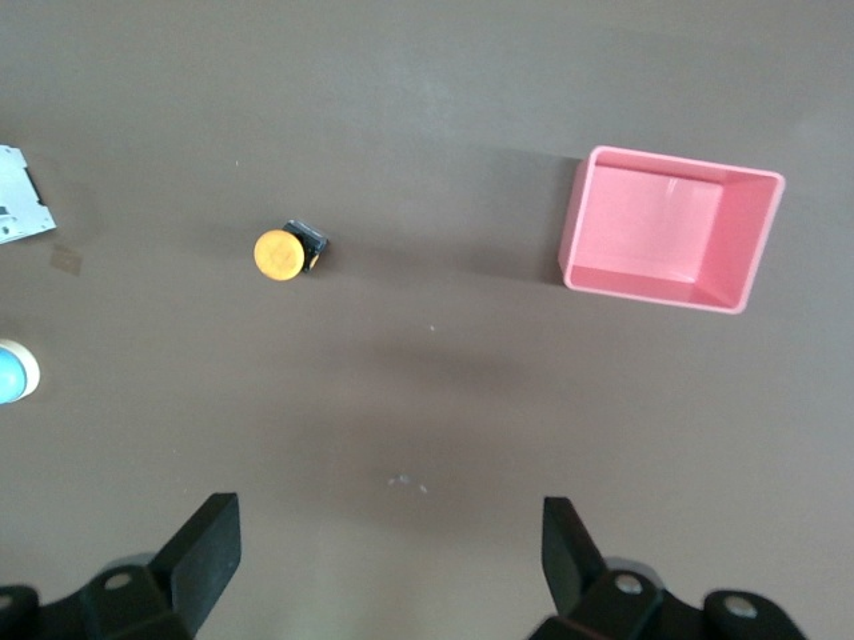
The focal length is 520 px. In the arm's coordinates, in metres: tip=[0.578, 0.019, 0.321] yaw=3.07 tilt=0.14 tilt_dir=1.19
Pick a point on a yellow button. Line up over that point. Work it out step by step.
Yellow button: at (280, 254)
Going straight down, the gripper lands at: (430, 298)
Error right in the image ≈ -0.110 m
Error up in the image ≈ 0.052 m
Image right, in the arm's axes = (cos(yaw), sin(yaw)) = (cos(3.07), sin(3.07)) = (-0.997, 0.072)
Image up, in the arm's axes = (-sin(yaw), cos(yaw)) = (-0.072, -0.997)
Move = error right × image right + error up × image up = -0.110 × (-0.997, 0.072) + 0.052 × (-0.072, -0.997) = (0.106, -0.060) m
Goal = tip + move = (0.578, 0.019) + (0.106, -0.060) = (0.684, -0.041) m
Distance to move = √(0.106² + (-0.060)²) = 0.122 m
Lined up to begin with (within 0.02 m)? 0.122 ≥ 0.02, so no
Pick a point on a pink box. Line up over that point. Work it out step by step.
Pink box: at (665, 230)
Going straight down, the gripper lands at: (430, 298)
Error right in the image ≈ 0.208 m
Error up in the image ≈ 0.062 m
Image right, in the arm's axes = (cos(yaw), sin(yaw)) = (cos(3.07), sin(3.07)) = (-0.997, 0.072)
Image up, in the arm's axes = (-sin(yaw), cos(yaw)) = (-0.072, -0.997)
Move = error right × image right + error up × image up = 0.208 × (-0.997, 0.072) + 0.062 × (-0.072, -0.997) = (-0.212, -0.047) m
Goal = tip + move = (0.578, 0.019) + (-0.212, -0.047) = (0.366, -0.028) m
Distance to move = √((-0.212)² + (-0.047)²) = 0.217 m
Lined up to begin with (within 0.02 m)? 0.217 ≥ 0.02, so no
